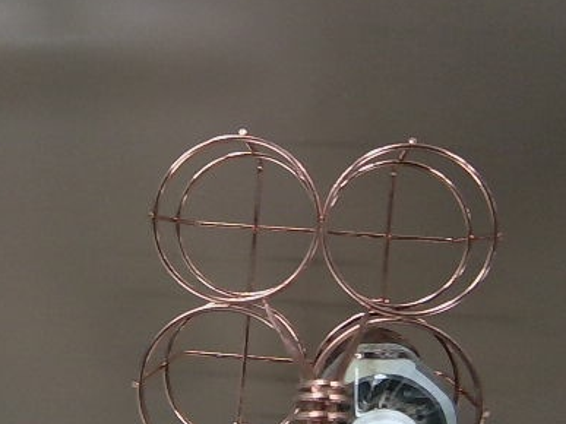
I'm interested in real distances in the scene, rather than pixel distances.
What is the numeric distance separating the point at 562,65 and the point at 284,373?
32.1 centimetres

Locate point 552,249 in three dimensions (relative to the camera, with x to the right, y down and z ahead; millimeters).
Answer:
(205, 29, 529)

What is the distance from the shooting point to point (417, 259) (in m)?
0.533

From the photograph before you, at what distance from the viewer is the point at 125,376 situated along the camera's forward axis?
21.08 inches

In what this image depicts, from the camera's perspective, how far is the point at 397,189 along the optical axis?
1.764 feet

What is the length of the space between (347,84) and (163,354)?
26.0 cm

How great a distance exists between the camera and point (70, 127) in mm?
551

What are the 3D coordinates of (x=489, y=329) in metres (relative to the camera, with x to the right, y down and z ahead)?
(0.158, 0.091, 0.527)

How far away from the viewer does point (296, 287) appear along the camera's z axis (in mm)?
535

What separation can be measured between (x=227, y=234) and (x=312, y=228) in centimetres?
6.7

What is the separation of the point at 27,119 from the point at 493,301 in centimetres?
39.9

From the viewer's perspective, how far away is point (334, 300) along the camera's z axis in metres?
0.533

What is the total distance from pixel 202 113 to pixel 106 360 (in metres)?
0.213

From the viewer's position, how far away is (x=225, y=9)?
55.3 cm

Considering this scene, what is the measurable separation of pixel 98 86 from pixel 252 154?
0.453ft

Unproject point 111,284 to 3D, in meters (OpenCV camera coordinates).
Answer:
(-0.138, 0.058, 0.541)

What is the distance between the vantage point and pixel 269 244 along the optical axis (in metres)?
0.538

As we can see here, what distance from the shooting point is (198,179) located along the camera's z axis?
1.781ft
